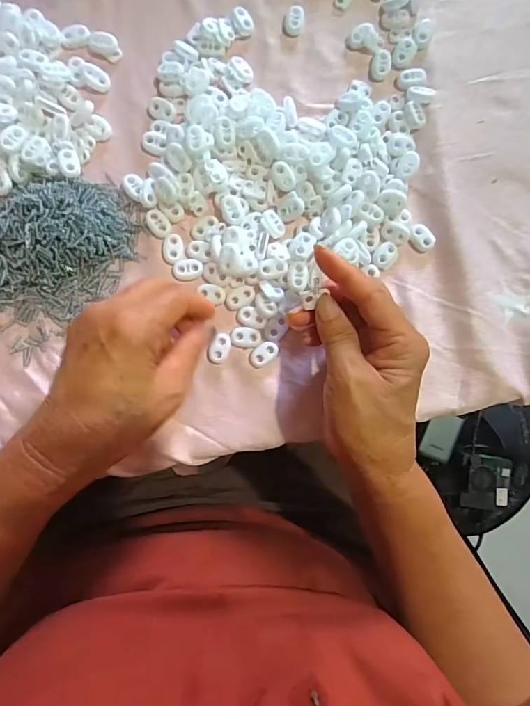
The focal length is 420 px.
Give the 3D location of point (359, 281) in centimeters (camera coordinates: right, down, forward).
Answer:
(5.7, -4.4, 25.9)

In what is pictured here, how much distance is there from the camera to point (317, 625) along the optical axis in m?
0.24

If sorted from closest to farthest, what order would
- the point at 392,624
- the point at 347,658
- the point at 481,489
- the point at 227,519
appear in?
the point at 347,658 → the point at 392,624 → the point at 227,519 → the point at 481,489

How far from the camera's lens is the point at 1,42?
315 millimetres

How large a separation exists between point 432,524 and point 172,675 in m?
0.17

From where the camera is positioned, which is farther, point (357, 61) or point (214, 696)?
point (357, 61)

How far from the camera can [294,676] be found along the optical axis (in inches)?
8.24

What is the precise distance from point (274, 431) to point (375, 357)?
0.327ft

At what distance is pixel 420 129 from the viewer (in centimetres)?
34.0

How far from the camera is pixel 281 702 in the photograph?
7.76 inches

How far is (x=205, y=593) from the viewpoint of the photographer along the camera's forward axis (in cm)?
26.2

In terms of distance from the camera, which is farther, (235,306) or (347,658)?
(235,306)

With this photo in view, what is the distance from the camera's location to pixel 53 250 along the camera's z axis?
1.004 feet

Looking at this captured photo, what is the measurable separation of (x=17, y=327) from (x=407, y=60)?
1.208 ft

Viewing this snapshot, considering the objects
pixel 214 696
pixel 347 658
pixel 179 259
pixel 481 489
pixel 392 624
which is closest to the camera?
pixel 214 696

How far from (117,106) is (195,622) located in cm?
36.6

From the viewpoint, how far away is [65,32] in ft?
1.08

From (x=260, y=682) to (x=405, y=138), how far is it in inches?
14.54

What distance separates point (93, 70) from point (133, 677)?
40.0 cm

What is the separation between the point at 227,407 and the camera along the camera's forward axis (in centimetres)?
32.0

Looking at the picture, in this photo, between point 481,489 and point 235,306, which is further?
point 481,489

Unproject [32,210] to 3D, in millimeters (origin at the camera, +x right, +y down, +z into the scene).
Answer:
(-164, -101, 299)

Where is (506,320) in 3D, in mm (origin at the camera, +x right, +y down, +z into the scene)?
(187, -25, 329)
